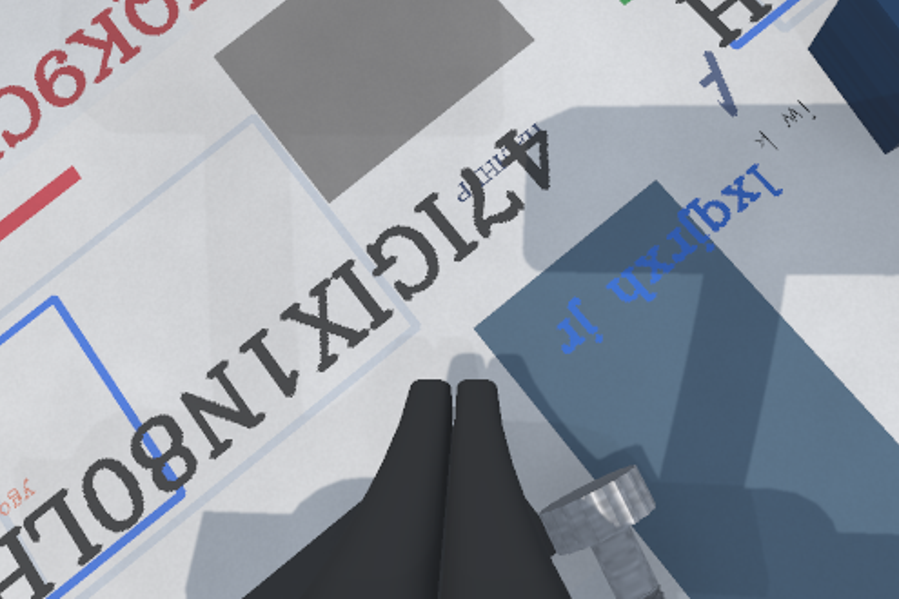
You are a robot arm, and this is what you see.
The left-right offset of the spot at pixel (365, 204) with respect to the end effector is 2 centimetres left.
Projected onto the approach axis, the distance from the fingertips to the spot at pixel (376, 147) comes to 5 centimetres.
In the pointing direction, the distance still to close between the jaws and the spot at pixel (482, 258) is 3 centimetres.
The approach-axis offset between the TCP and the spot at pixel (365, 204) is 4 centimetres.
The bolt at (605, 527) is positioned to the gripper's right.
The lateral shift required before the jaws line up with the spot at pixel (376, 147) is 2 centimetres left.
